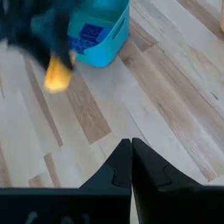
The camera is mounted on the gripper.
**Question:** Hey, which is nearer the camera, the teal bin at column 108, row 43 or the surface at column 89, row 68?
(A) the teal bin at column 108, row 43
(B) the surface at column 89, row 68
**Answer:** (A)

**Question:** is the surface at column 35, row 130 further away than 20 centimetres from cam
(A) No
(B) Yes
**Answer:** (B)

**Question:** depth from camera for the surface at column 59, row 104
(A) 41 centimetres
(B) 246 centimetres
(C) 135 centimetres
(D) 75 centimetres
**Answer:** (A)

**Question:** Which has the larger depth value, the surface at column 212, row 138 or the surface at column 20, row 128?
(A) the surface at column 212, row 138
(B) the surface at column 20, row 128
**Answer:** (B)

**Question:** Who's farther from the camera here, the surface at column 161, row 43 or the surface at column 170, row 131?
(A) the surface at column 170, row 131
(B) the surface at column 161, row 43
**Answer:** (B)

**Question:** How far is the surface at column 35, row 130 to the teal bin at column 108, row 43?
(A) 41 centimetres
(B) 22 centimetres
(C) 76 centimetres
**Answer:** (B)

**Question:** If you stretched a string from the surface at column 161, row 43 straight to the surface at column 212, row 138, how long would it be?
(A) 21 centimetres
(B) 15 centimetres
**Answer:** (A)

